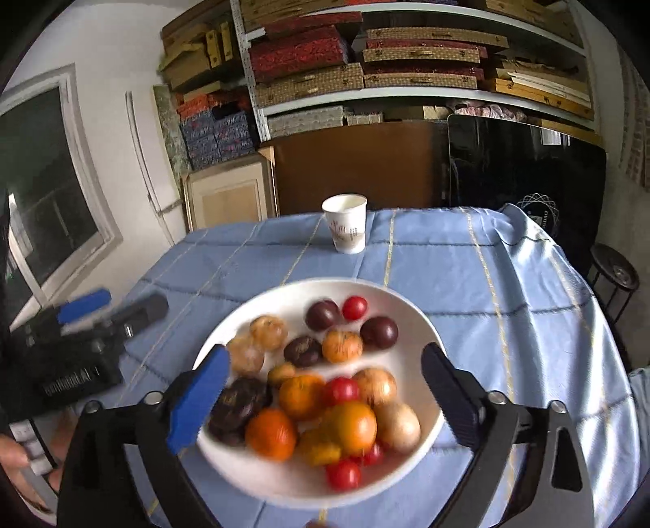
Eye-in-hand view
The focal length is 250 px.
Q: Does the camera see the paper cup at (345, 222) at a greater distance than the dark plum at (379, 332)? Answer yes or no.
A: Yes.
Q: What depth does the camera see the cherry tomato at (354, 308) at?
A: About 11.2 inches from the camera.
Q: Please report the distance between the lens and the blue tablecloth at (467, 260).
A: It's roughly 14.1 inches from the lens.
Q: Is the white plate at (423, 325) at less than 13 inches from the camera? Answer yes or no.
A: Yes.
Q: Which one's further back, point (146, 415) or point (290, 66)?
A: I think point (290, 66).
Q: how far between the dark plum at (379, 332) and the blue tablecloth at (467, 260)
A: It comes to 9.0 inches.
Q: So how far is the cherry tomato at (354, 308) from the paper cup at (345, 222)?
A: About 6.2 inches, straight-line.
